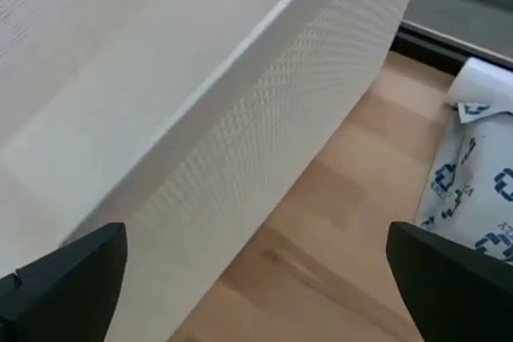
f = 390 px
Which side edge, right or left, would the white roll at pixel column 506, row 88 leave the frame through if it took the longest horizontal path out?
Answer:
left
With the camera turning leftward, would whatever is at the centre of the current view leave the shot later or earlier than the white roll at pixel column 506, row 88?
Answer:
later
